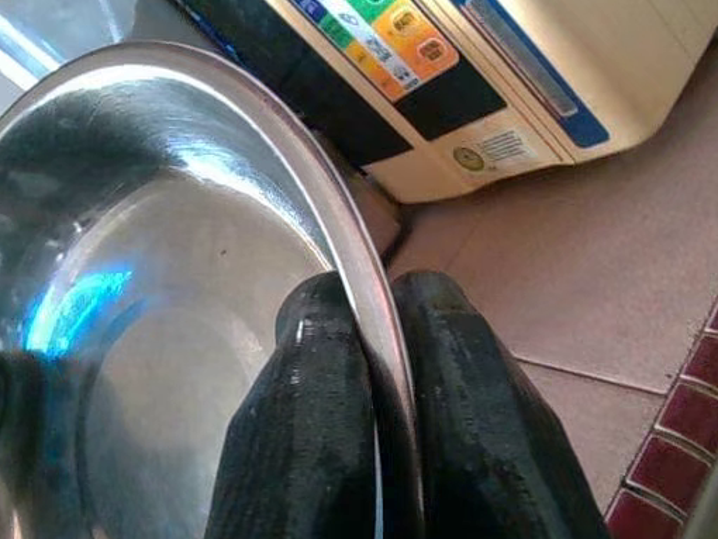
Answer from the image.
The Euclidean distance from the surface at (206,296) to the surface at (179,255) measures 16 mm.
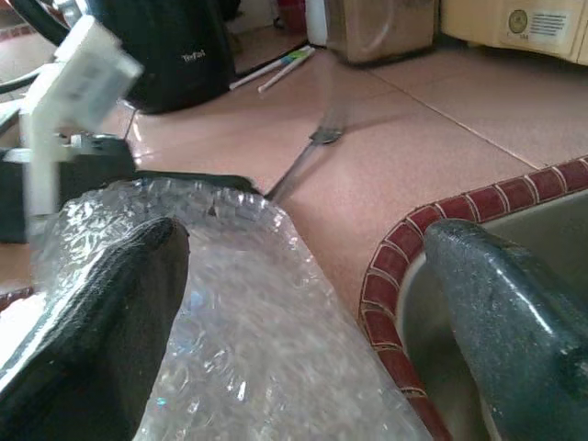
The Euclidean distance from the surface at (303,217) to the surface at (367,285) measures 76 mm.
